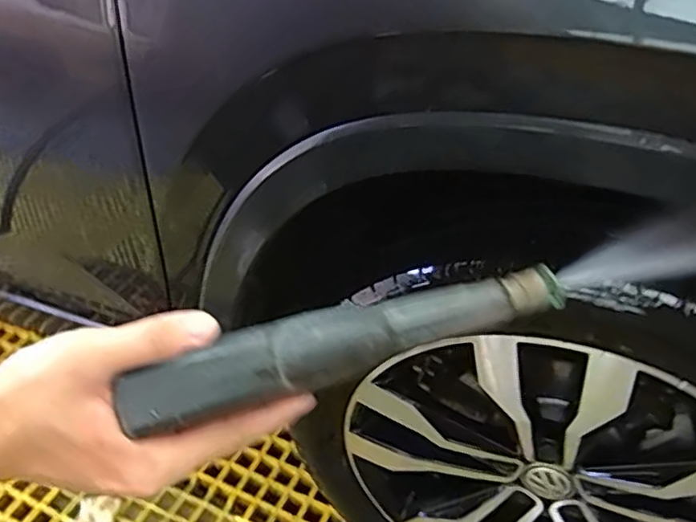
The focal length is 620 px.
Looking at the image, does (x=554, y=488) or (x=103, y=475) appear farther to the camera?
(x=554, y=488)

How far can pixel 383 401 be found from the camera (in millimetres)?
737

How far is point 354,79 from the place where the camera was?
941 millimetres

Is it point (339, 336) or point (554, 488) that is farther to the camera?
point (554, 488)

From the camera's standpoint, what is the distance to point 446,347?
63.3cm

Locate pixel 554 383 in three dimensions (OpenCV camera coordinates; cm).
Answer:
(24.8, 14.7, 73.6)

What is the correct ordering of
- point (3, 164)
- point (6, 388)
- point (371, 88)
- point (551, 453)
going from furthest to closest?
point (3, 164), point (371, 88), point (551, 453), point (6, 388)

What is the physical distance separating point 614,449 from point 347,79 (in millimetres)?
635

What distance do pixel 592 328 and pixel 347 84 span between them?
1.847ft

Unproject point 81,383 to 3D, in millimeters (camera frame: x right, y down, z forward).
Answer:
(-120, 55, 286)

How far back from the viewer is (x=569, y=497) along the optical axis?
748 mm

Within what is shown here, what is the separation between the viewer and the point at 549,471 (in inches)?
29.07

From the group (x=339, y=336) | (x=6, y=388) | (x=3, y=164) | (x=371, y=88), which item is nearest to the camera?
(x=6, y=388)

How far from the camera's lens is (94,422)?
0.293m

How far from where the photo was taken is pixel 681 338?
21.24 inches

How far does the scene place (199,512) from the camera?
106.6cm

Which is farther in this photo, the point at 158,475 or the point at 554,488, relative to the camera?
the point at 554,488

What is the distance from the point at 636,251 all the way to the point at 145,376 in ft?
1.121

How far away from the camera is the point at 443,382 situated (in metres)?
0.865

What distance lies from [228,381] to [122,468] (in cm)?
6.2

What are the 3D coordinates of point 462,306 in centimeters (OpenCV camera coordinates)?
(7.1, 2.8, 38.0)

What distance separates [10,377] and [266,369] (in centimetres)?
11.7

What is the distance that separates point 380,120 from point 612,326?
0.277 m
